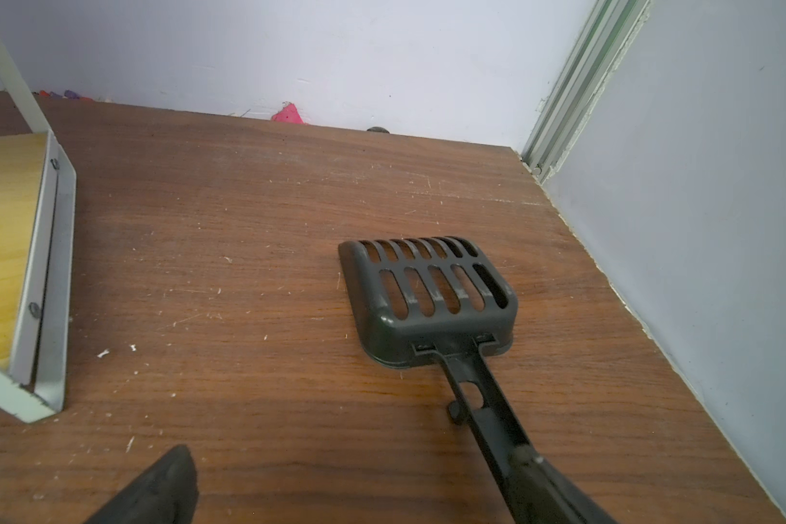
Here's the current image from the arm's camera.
For the fingertips to be even with the dark grey slotted plastic scoop at pixel 429,290, the arm must advance 10.7 cm.
To center on the dark grey slotted plastic scoop at pixel 429,290, the arm must translate right.
